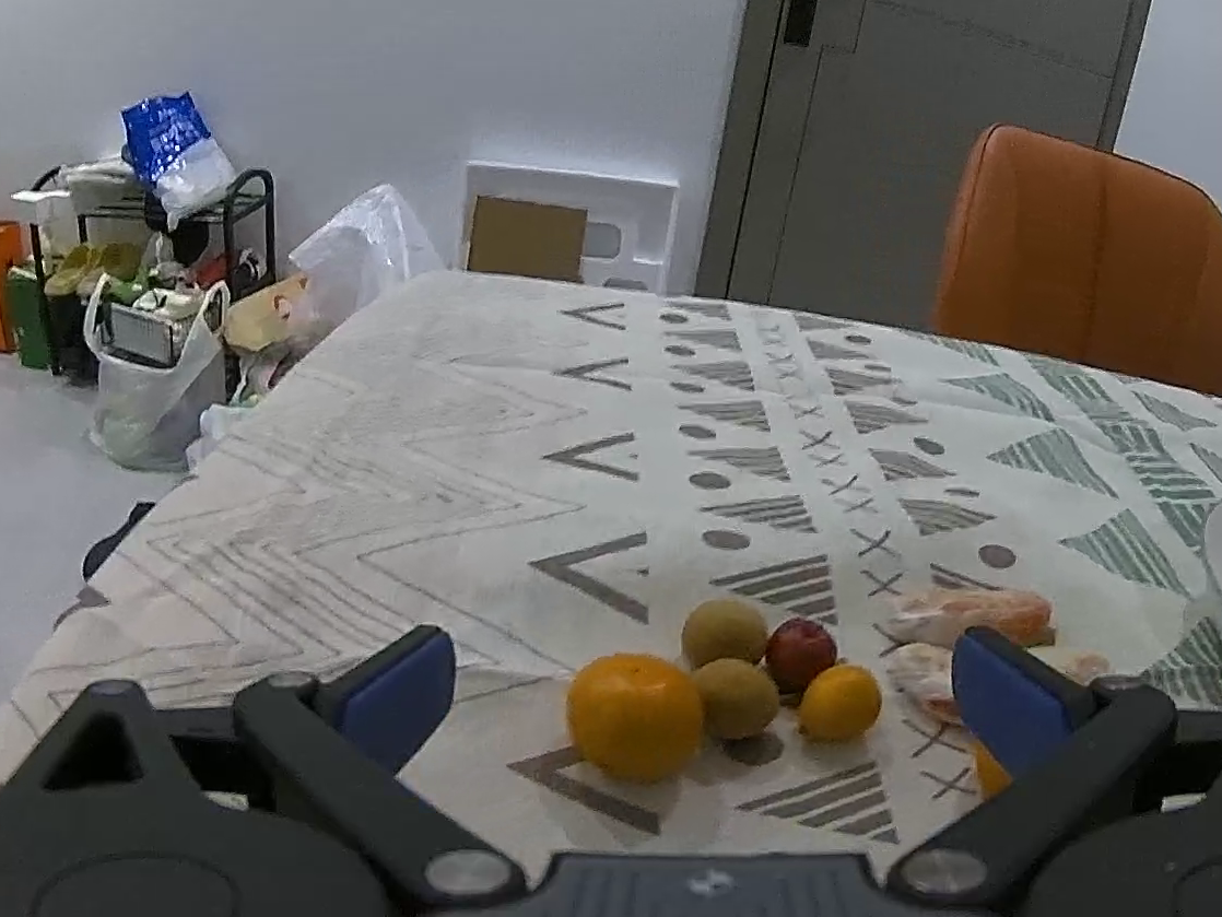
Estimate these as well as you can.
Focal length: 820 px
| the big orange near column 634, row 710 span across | 3.8 cm |
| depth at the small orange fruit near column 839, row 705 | 23.9 cm |
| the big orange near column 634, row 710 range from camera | 20.9 cm |
